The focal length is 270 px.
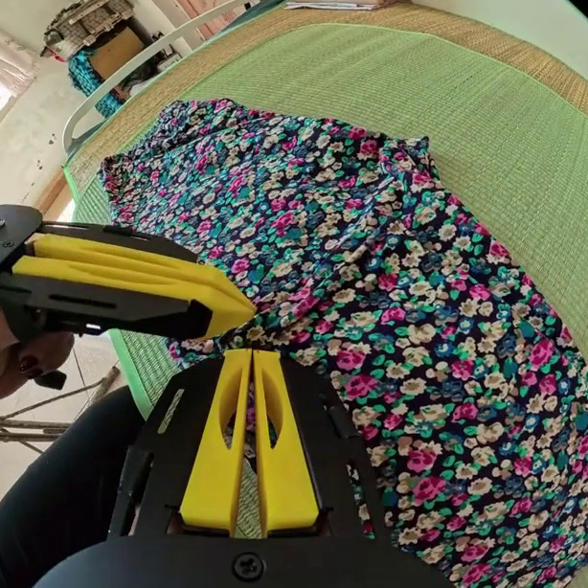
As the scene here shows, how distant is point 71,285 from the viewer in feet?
0.27

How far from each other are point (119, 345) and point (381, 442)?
0.26 metres

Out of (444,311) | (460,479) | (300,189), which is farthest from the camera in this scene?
(300,189)

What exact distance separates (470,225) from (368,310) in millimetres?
109

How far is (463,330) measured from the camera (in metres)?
0.17

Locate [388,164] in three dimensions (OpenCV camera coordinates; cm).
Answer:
(8.9, -12.3, 23.6)

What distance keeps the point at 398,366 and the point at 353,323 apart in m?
0.04

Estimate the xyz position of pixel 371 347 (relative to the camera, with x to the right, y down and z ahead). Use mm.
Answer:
(55, 35, 184)

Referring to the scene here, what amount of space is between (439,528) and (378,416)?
0.308 feet

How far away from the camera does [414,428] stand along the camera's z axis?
15.6cm

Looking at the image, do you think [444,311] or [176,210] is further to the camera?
[176,210]

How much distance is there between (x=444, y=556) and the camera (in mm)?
112

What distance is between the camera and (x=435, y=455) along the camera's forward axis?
145mm

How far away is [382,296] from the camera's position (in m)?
0.20

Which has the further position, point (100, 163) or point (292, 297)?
point (100, 163)

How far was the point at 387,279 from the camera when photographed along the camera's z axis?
20.4 cm

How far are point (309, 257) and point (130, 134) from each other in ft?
1.71

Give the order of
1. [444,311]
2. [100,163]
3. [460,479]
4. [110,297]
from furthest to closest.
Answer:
1. [100,163]
2. [444,311]
3. [460,479]
4. [110,297]

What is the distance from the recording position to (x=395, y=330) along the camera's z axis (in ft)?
0.61

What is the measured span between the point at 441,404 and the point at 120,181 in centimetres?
46.5

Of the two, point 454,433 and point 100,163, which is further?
point 100,163

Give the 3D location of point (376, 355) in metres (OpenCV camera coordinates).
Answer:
(0.058, 0.040, 0.180)

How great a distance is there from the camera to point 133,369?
216 mm
